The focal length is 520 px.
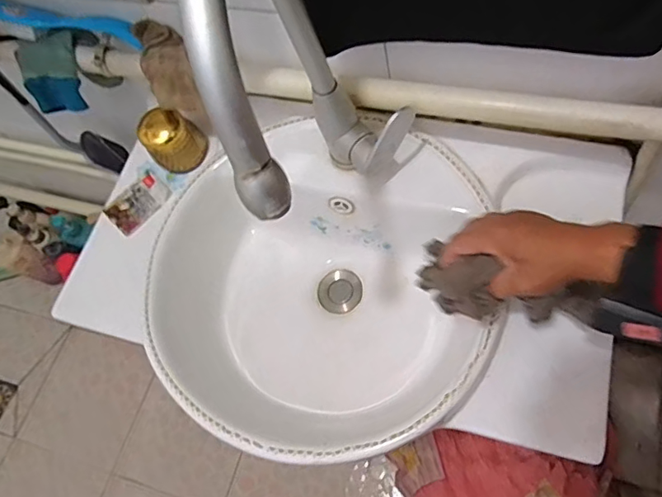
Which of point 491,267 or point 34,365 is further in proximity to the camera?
point 34,365

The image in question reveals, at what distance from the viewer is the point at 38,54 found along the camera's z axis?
0.67 metres

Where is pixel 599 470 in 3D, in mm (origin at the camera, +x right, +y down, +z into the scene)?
(528, 435, 998)

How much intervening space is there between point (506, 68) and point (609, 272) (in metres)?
0.26

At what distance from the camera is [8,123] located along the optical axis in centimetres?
114.2

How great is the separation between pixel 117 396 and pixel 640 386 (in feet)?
4.09

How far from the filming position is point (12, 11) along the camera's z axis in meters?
0.65

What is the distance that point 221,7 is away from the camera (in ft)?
0.83

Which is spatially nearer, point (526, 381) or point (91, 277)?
point (526, 381)

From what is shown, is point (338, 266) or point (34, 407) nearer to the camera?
point (338, 266)

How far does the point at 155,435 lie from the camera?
131.8 cm

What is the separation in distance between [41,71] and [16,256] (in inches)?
33.95

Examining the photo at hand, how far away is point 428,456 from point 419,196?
662 millimetres

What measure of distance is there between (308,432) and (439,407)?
0.612 ft

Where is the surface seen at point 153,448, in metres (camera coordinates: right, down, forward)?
(-0.418, 0.474, 1.300)

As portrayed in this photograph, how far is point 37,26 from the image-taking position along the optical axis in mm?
660

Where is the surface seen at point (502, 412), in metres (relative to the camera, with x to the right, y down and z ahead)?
(0.179, 0.169, 0.532)

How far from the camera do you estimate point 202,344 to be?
66.5 cm

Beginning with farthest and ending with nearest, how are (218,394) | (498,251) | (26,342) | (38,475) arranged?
(26,342)
(38,475)
(218,394)
(498,251)

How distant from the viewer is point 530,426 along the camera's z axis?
52.1 centimetres

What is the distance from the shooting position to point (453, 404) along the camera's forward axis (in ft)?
1.69

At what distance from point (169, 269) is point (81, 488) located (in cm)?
93.1

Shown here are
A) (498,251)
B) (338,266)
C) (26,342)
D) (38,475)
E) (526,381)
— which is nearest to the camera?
(498,251)
